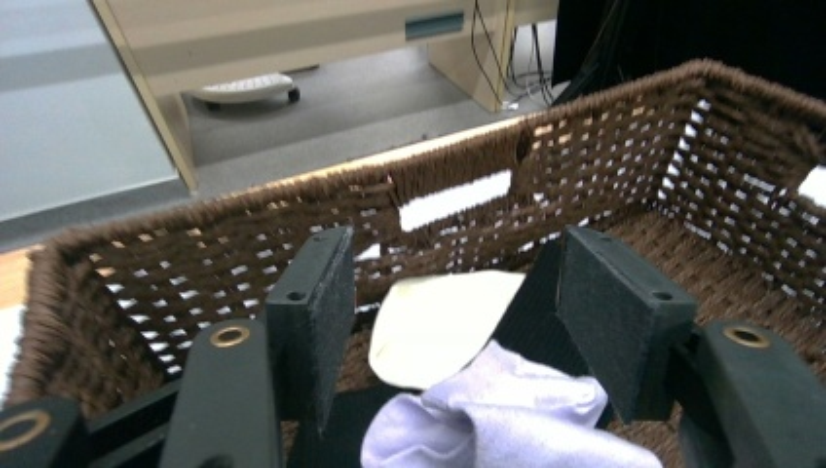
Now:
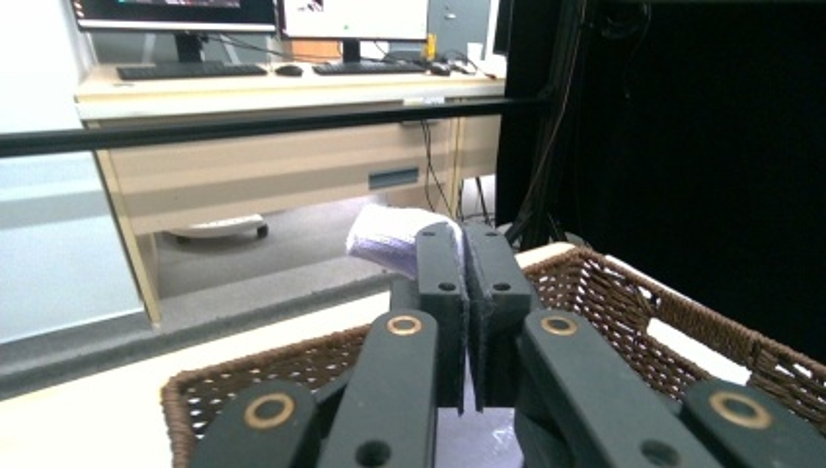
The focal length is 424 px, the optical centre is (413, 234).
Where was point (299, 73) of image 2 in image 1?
out of view
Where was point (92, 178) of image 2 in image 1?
[93, 29]
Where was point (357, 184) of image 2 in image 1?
[392, 33]
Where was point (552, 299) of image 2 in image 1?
[645, 144]
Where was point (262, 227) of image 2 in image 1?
[292, 90]
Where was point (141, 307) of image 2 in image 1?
[175, 174]
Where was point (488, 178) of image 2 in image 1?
[546, 25]
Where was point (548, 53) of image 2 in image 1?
out of view
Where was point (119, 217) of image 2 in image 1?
[133, 76]
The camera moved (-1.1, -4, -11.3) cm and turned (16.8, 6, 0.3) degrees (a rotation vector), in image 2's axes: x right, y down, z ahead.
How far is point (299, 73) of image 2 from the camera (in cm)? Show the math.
In image 1: out of view, so can't triangulate
Depth ≈ 147.8 cm
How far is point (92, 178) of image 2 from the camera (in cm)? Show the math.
In image 1: (93, 29)
Lens distortion: small
Without the rotation = (93, 29) rotated by (-16.8, -6, -0.3) degrees = (52, 158)
Disparity in x = 52 - 92 = -40 px
Pixels from centre = 52 - 413 = -361 px
Depth = (focal length × move right - pixels from centre × move ahead) / disparity = (424 × (-1.1) - (-361) × (-11.3)) / (-40) = (-466.4 - 4079.3) / (-40) = -4545.7 / (-40) = 113.6 cm
